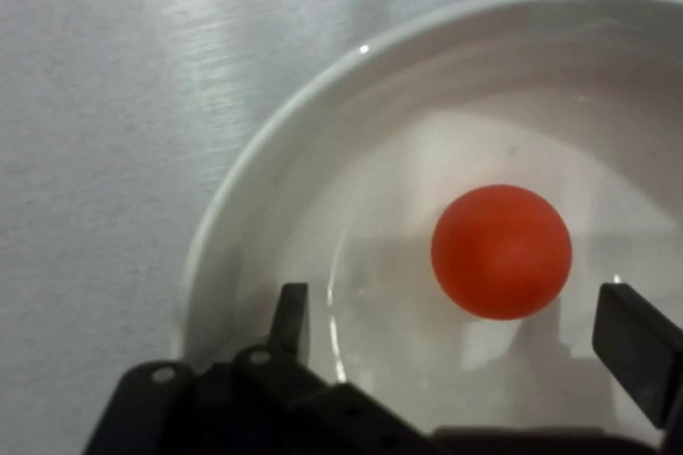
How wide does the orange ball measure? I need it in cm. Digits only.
4.1
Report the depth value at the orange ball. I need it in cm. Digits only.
15.8
